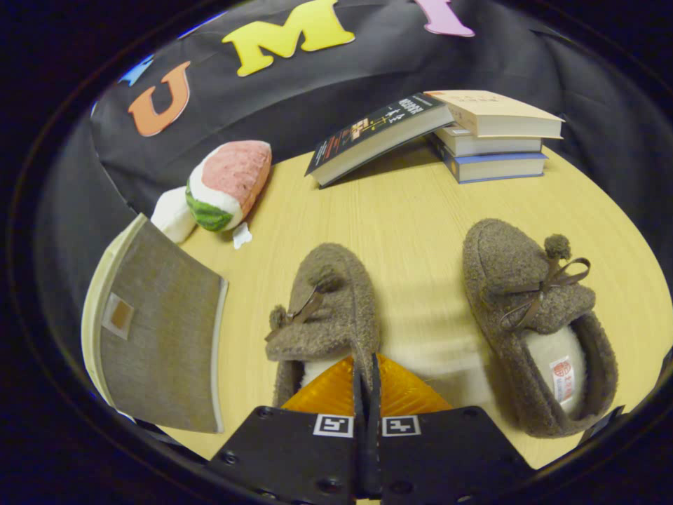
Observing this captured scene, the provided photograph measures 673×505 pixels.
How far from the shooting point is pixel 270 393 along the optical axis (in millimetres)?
177

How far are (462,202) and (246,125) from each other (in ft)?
2.15

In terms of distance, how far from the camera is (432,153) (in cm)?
37.7

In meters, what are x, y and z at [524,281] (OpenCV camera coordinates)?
(0.128, 0.023, 0.115)

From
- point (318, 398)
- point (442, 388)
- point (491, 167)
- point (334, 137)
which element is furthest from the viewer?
point (334, 137)

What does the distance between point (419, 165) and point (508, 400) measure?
41.6cm

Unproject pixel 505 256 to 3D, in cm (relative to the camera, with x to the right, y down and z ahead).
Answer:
(12.7, 0.3, 13.7)

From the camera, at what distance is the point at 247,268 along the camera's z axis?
1.040 feet

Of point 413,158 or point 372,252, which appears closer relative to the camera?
point 372,252

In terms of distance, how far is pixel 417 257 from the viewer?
23.1cm

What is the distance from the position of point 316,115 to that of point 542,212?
620 millimetres

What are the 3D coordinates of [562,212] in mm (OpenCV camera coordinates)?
(313, -71, 191)

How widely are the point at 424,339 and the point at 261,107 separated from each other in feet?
2.41

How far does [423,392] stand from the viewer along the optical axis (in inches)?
3.24

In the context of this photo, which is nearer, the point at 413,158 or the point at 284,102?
the point at 413,158

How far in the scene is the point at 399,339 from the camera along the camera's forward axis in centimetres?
17.7

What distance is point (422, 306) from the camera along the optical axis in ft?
0.62

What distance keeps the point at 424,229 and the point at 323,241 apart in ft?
0.43

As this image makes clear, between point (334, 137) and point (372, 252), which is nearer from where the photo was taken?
point (372, 252)

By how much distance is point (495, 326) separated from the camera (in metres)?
0.12

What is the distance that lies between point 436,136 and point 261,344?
0.44 m

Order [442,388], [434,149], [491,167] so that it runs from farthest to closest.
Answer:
1. [434,149]
2. [491,167]
3. [442,388]

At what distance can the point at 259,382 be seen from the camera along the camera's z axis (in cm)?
19.0
